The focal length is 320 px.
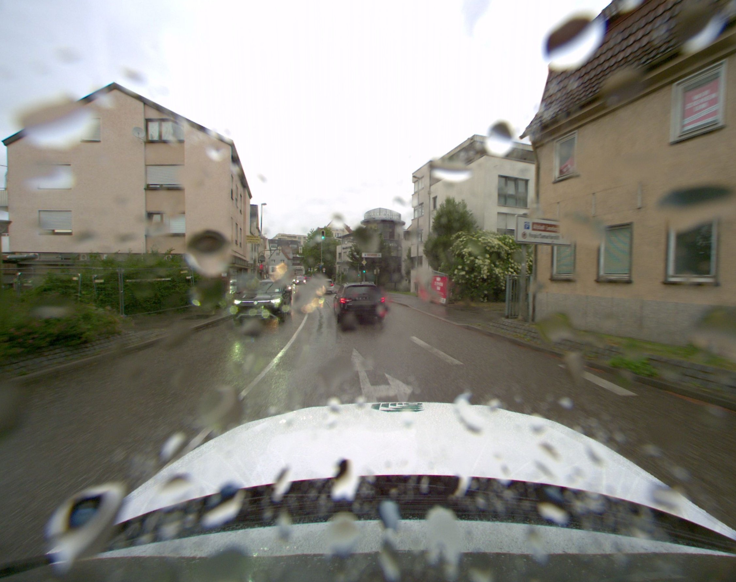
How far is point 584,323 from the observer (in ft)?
29.3

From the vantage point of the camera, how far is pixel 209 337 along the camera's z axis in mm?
9873

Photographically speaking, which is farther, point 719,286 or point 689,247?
point 689,247

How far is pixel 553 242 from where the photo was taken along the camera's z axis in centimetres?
869

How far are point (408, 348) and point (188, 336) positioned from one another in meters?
6.94

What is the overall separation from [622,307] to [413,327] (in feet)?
19.1

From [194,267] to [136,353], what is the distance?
37.1ft

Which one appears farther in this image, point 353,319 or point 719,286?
point 353,319

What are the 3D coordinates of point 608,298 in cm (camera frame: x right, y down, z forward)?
(664, 21, 820)

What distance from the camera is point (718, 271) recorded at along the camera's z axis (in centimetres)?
596

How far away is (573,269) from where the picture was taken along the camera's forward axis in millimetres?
9319

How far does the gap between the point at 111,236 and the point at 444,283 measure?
19.9 metres

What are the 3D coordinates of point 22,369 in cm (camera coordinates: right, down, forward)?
(-574, 128, 584)

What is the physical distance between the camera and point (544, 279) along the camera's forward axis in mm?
10352

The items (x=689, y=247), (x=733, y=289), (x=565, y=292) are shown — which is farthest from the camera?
(x=565, y=292)

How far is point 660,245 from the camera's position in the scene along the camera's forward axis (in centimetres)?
696

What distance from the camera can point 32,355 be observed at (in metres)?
6.18

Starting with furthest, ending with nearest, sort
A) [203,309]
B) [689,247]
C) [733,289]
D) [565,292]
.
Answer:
1. [203,309]
2. [565,292]
3. [689,247]
4. [733,289]

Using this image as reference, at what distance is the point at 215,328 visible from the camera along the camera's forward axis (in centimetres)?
1160

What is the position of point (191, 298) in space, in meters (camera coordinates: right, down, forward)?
(-8.47, 0.34, 16.18)

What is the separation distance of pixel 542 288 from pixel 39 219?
91.5ft

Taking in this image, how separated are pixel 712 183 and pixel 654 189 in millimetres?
1101

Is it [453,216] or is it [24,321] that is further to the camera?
[453,216]
